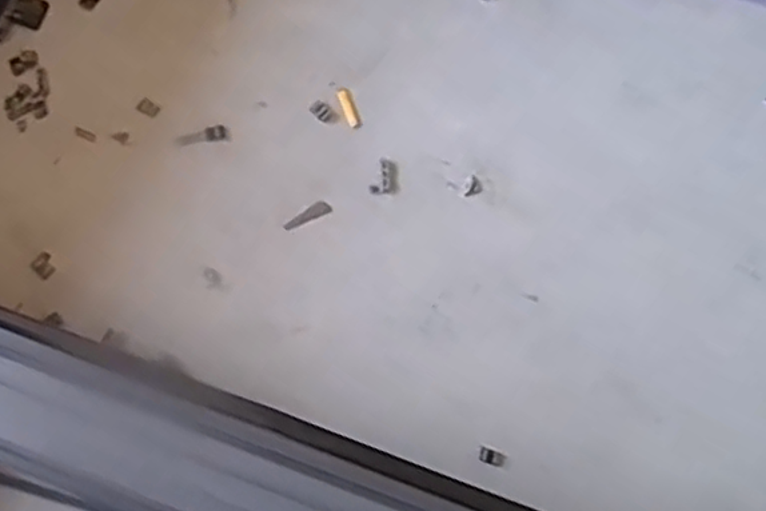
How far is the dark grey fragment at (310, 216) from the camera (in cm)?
66.8
